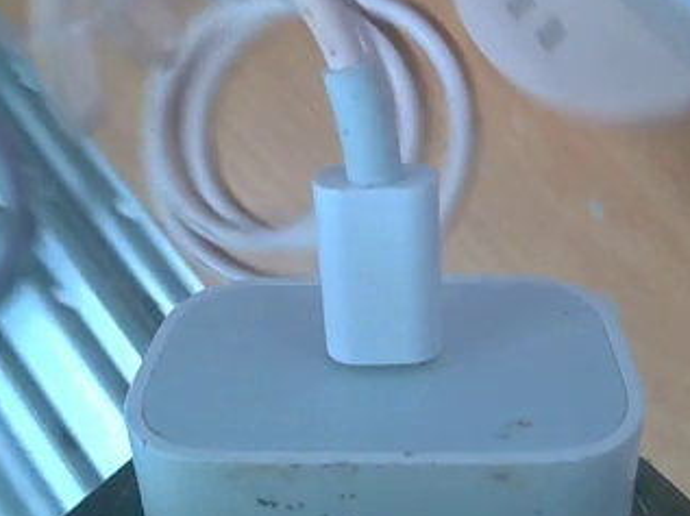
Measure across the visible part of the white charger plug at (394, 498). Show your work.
Physical span ≈ 4.0 cm
Edges: (142, 498), (632, 498)
Apparent span = 632 − 142 = 490 px
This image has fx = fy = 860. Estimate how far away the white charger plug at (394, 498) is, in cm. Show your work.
Depth = focal length × physical span / apparent span = 860 × 4.0 / 490 = 7.0 cm
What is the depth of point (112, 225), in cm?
30.4
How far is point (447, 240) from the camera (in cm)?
26.7
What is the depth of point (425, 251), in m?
0.075
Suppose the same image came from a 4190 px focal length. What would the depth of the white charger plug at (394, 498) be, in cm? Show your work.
Depth = focal length × physical span / apparent span = 4190 × 4.0 / 490 = 34.2 cm
